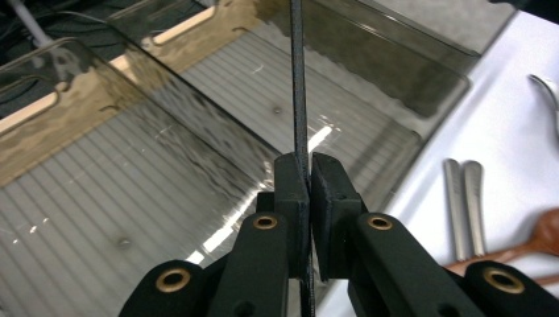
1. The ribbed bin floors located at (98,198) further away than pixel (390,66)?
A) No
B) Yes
A
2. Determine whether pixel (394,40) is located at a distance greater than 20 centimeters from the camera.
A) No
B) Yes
B
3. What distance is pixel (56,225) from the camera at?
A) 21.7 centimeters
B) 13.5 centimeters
A
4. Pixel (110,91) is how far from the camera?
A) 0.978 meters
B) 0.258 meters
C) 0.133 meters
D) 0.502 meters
B
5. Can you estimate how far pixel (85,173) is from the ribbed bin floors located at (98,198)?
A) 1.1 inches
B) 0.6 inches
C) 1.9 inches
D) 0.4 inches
A
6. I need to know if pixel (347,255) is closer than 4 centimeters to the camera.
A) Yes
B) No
B
